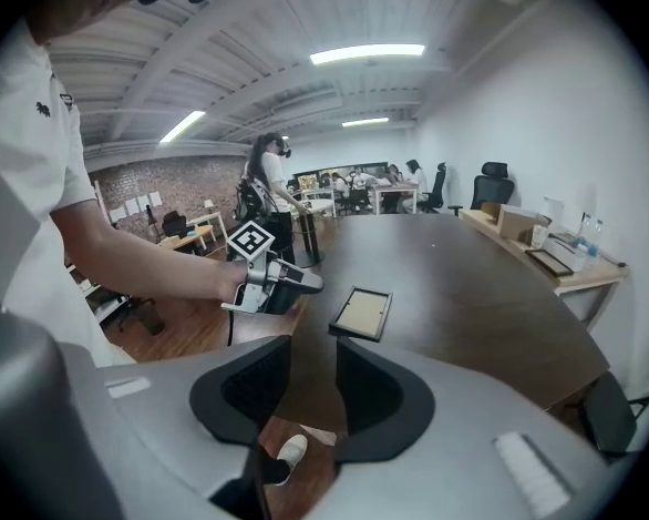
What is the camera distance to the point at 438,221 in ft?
2.75

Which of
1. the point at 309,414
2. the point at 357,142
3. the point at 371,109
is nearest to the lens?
the point at 309,414

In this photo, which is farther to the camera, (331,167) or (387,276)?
(331,167)

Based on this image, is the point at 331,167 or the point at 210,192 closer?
the point at 210,192

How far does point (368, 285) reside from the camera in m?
0.44

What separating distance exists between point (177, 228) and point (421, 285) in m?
3.15

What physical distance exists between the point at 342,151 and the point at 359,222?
4.52m

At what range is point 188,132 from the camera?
7.452ft

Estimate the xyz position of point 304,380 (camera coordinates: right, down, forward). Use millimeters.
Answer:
(-31, 194, 232)

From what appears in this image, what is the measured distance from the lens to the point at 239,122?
2.81 meters

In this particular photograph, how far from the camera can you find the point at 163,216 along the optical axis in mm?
2353

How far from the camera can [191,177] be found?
2860mm

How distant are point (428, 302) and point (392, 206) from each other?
3555mm

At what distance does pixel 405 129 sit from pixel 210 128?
491.6cm

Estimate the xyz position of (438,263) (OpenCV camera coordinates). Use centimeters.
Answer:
(36.6, 1.0, 48.4)

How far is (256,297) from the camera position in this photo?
25.6cm

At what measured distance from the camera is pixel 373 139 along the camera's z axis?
4.07 meters

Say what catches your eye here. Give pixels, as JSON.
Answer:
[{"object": "white shoe", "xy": [294, 448]}]
